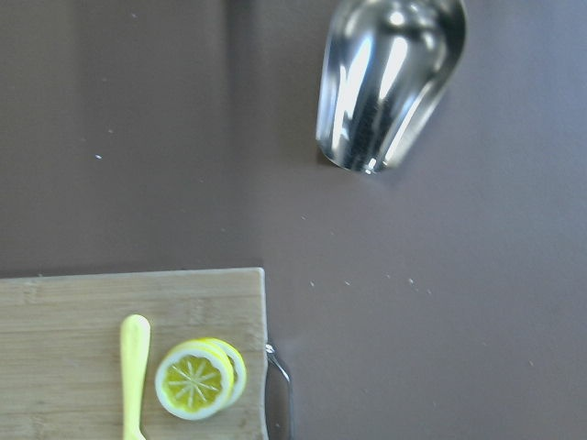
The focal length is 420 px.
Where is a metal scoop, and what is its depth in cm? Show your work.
Position in the image: (394, 50)
Edge pixels: (322, 75), (443, 90)
Apparent span = sqrt((443 - 322)**2 + (90 - 75)**2) = 122 px
Actual span ~ 9.0 cm
Depth = focal length * actual span / apparent span = 420 * 9.0 / 122 = 31.0 cm
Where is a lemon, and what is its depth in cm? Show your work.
Position in the image: (194, 378)
Edge pixels: (194, 340), (194, 419)
Apparent span = 419 - 340 = 79 px
Actual span ~ 6.1 cm
Depth = focal length * actual span / apparent span = 420 * 6.1 / 79 = 32.4 cm
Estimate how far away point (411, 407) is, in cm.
34.9
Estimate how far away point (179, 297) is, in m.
0.338
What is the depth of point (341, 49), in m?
0.308
